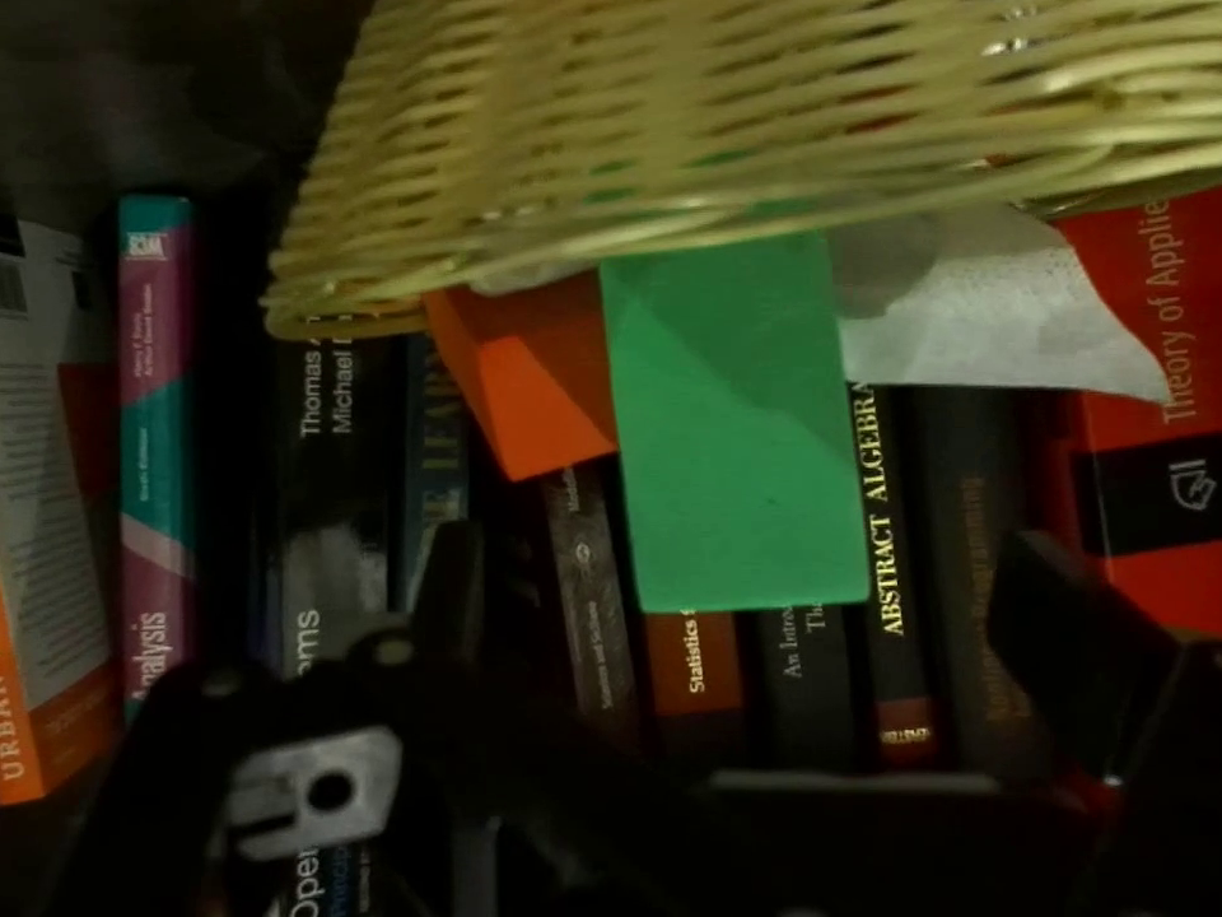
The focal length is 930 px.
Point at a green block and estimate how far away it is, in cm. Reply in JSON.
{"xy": [723, 333], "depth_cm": 15.1}
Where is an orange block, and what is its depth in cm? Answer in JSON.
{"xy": [519, 339], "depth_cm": 18.7}
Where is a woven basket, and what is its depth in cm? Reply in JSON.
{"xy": [559, 129], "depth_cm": 13.9}
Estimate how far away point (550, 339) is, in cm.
18.8
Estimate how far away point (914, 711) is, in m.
0.288
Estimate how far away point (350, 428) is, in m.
0.286
